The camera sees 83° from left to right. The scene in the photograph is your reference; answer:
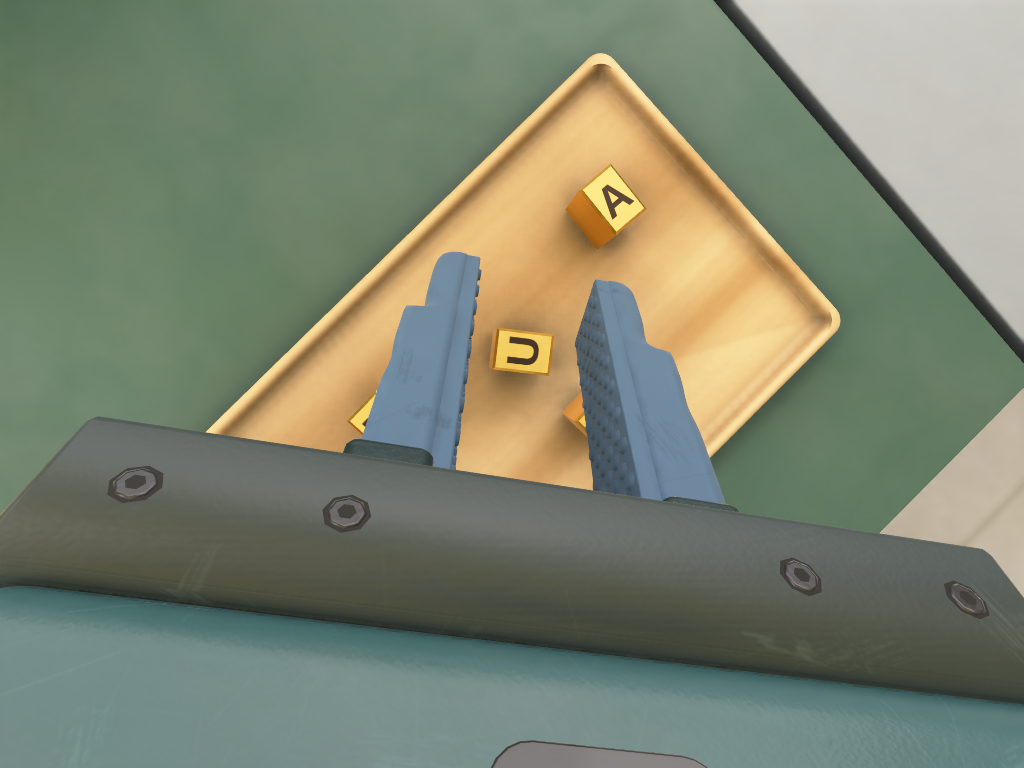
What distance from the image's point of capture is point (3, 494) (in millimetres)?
197

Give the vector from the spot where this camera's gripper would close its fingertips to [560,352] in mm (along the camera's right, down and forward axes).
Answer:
(13, 11, 55)

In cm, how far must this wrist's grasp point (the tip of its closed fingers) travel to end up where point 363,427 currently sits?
6.6

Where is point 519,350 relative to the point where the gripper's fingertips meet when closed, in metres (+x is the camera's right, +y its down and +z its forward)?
(-0.002, 0.011, 0.028)

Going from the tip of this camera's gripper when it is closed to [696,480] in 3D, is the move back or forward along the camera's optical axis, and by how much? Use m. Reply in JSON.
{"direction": "back", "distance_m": 0.058}

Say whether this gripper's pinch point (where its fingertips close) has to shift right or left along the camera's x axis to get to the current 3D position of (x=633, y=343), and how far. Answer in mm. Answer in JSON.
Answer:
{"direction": "right", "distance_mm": 21}

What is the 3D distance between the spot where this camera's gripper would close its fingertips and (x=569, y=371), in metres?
0.061

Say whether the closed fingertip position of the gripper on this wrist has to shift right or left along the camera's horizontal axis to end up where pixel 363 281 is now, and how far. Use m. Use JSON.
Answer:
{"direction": "left", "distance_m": 0.054}

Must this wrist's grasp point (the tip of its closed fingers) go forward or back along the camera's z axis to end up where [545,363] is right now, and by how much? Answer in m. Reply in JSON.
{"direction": "forward", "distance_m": 0.029}

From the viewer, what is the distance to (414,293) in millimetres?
201

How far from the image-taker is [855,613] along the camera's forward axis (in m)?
0.062

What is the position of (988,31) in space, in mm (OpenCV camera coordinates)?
(180, -133, 217)

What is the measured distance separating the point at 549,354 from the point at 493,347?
0.063 ft

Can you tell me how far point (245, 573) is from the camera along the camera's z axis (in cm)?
5.2

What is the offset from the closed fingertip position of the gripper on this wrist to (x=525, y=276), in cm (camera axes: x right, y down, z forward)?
(0.0, -1.6, 5.3)

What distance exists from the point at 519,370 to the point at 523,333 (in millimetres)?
12

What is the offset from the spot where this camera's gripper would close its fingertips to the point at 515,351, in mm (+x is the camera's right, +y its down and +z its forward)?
(-4, 12, 28)

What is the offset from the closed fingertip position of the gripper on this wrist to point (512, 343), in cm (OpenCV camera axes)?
(-0.5, 0.9, 2.8)

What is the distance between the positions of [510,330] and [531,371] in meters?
0.014

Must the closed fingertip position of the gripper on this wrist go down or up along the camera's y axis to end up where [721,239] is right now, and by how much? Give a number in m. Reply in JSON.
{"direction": "up", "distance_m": 0.031}
